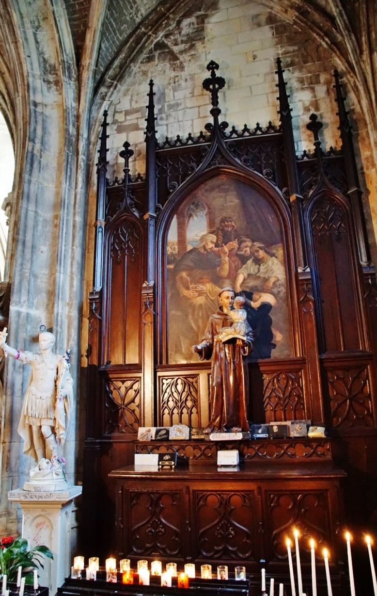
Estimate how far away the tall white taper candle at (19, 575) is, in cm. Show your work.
Endpoints: (20, 565), (18, 587)
Actual size ≈ 12.7 cm
Size in pixels = √((20 - 18)² + (587 - 565)²) = 22 px
Focal length ≈ 470 px
Depth = focal length · actual size / size in pixels = 470 · 12.7 / 22 = 271.3 cm
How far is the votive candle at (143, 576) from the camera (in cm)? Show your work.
Endpoints: (144, 568), (144, 585)
Actual size ≈ 11.0 cm
Size in pixels = 585 - 568 = 17 px
Depth = focal length · actual size / size in pixels = 470 · 11.0 / 17 = 304.1 cm
